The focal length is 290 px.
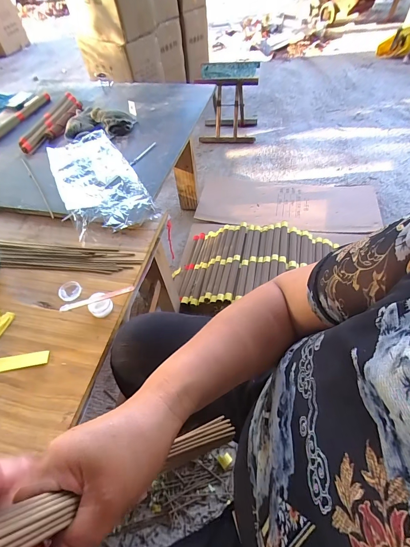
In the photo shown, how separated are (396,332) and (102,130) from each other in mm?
861

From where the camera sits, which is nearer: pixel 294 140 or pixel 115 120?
pixel 115 120

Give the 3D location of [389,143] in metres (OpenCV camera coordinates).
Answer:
(0.905, -0.639, 1.424)

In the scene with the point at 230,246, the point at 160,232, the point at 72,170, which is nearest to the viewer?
the point at 160,232

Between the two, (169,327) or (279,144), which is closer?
(169,327)

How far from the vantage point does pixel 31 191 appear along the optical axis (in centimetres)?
71.0

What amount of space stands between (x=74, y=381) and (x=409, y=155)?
1.64 metres

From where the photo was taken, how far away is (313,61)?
2113mm

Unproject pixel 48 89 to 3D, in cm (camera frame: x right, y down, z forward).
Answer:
(-58.5, -69.0, 108.6)

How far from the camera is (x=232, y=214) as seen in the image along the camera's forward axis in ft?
3.96

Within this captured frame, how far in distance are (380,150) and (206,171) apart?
2.745ft

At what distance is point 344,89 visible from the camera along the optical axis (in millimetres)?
1757

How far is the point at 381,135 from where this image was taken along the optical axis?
1463mm

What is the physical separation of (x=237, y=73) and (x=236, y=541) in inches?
63.21

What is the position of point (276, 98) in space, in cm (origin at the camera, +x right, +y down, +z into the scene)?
(44.7, -109.8, 182.1)

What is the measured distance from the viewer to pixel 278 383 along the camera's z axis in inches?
10.44

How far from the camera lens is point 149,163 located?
0.72 metres

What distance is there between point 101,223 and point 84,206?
57mm

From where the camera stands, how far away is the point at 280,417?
243 millimetres

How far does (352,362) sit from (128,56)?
79.73 inches

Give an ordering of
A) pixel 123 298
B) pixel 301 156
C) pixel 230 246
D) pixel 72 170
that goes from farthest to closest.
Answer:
pixel 301 156 → pixel 230 246 → pixel 72 170 → pixel 123 298

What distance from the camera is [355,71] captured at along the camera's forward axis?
1.91 m
